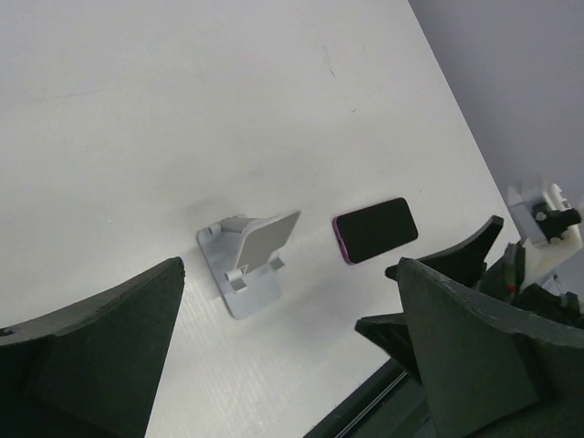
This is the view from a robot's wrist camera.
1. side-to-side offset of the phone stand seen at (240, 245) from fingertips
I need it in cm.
left by 4.5
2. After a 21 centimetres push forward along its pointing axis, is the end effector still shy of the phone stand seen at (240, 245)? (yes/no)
No
